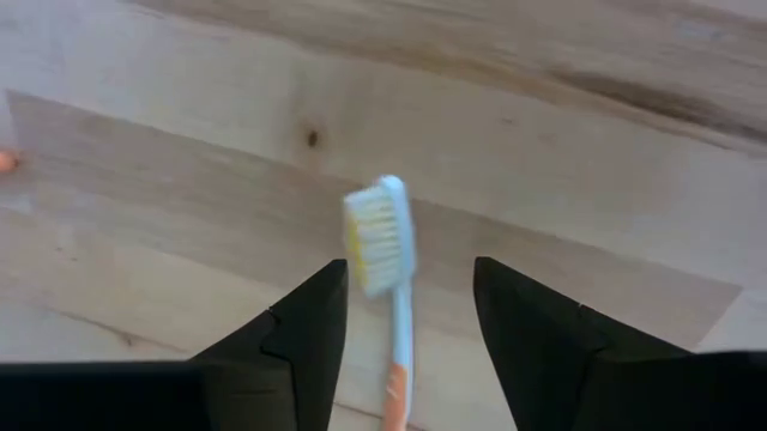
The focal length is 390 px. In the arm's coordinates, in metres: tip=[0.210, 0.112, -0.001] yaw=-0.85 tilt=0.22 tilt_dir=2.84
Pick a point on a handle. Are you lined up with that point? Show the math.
Handle: pixel (400, 372)
Where the gripper would land: (421, 262)
Error right in the image ≈ -0.004 m
Error up in the image ≈ -0.044 m
Image right, in the arm's axes = (cos(yaw), sin(yaw)) = (cos(-0.85), sin(-0.85)) = (0.660, -0.751)
Image up, in the arm's axes = (-sin(yaw), cos(yaw)) = (0.751, 0.660)
Move = error right × image right + error up × image up = -0.004 × (0.660, -0.751) + (-0.044) × (0.751, 0.660) = (-0.036, -0.026) m
Goal = tip + move = (0.210, 0.112) + (-0.036, -0.026) = (0.174, 0.086) m
Distance to move = √((-0.036)² + (-0.026)²) = 0.044 m
Lined up (within 0.02 m)? 0.044 ≥ 0.02, so no
